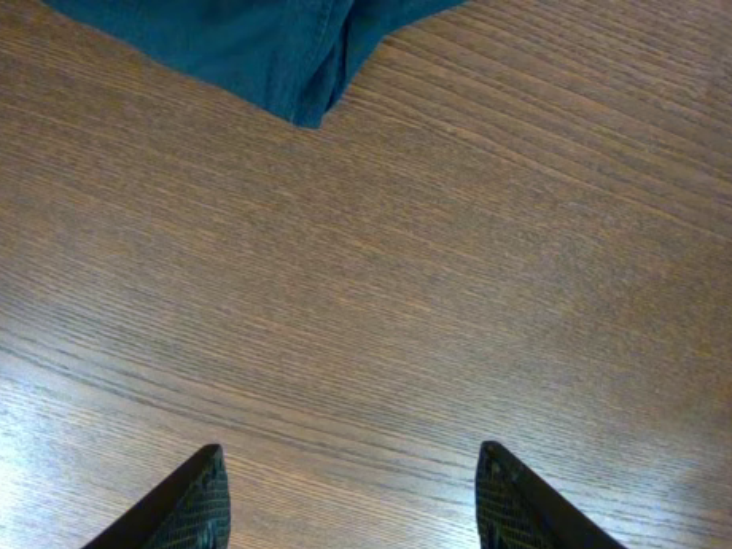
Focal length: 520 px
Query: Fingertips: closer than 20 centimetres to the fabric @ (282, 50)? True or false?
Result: True
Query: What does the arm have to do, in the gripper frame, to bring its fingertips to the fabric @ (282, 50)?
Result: 2.6 centimetres left, then 6.7 centimetres up, then 13.0 centimetres forward
